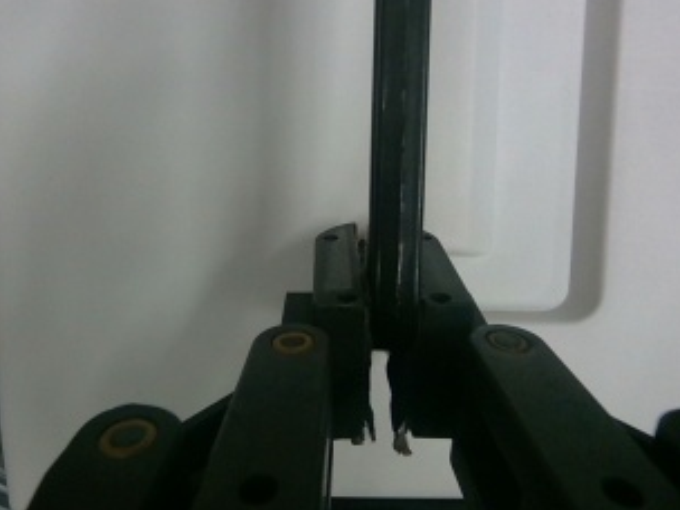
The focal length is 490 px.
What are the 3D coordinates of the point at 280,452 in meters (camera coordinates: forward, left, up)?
(0.054, 0.007, -0.022)

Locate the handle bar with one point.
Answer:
[401,150]

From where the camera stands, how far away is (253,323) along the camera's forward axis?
0.147 metres

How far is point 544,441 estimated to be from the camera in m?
0.057

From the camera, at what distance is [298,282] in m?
0.146

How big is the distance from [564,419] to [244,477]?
39mm

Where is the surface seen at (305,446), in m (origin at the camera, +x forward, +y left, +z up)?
(0.055, 0.004, -0.022)

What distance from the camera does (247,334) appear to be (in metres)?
0.147

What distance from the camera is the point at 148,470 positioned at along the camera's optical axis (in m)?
0.053

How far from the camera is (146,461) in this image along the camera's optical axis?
0.178 ft

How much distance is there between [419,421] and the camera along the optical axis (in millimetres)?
82

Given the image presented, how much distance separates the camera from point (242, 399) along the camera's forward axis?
0.203 feet
